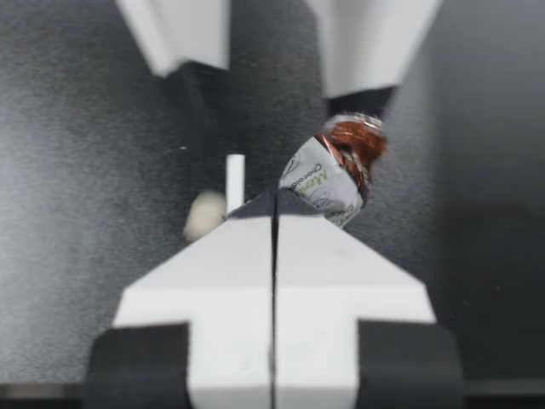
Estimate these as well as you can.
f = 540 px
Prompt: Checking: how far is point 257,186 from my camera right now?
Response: 12.6 inches

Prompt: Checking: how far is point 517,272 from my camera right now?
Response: 12.9 inches

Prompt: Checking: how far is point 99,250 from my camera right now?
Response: 11.8 inches

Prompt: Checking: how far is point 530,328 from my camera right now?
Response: 12.6 inches

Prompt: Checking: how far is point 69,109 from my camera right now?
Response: 12.6 inches

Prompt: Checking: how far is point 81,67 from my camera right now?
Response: 12.9 inches

